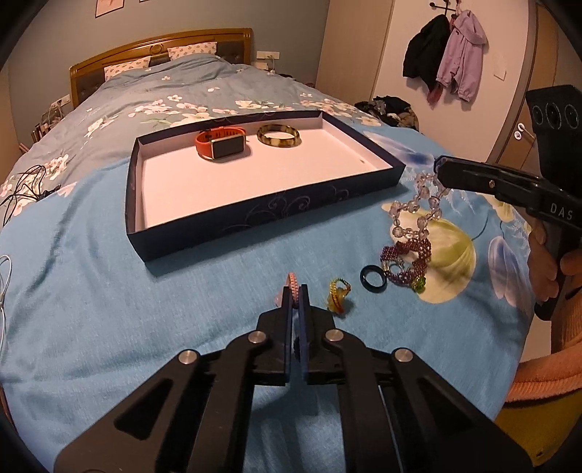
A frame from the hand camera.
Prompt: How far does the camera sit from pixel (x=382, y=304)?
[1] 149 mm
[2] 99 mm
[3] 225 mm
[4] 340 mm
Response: [1] 149 mm

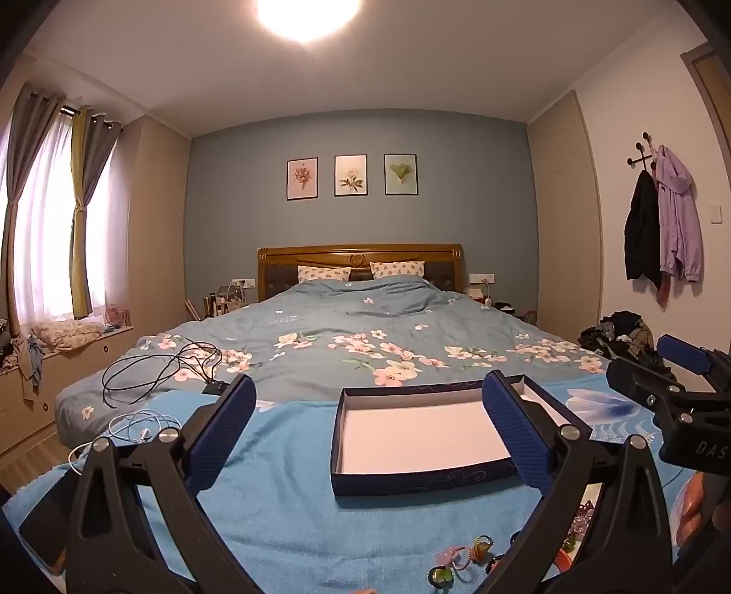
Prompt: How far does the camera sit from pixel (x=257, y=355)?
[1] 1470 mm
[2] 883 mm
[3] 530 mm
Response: [2] 883 mm

